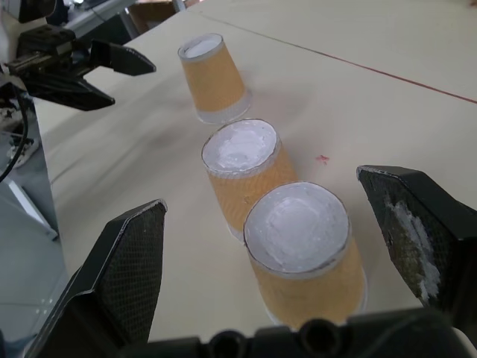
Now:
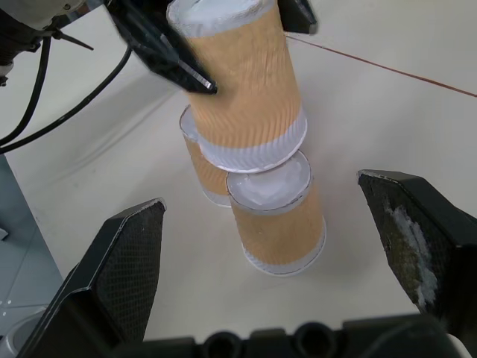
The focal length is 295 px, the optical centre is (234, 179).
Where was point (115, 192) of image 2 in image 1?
hidden
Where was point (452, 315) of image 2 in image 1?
on the gripper
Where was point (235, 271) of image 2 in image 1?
[254, 325]
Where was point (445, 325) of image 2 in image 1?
on the gripper
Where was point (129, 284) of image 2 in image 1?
on the gripper
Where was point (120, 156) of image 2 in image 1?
[148, 174]
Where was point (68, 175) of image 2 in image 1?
[95, 189]
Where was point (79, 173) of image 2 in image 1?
[105, 188]
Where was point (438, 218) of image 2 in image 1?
on the gripper
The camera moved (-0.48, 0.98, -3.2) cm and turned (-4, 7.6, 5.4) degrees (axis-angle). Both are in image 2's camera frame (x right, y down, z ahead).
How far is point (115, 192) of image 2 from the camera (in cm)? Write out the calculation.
Match in image 1: hidden, so can't triangulate
Estimated depth: about 30.1 cm
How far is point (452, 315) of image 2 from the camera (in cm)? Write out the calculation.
Match in image 1: it moves with the camera, so can't triangulate
Estimated depth: about 6.2 cm
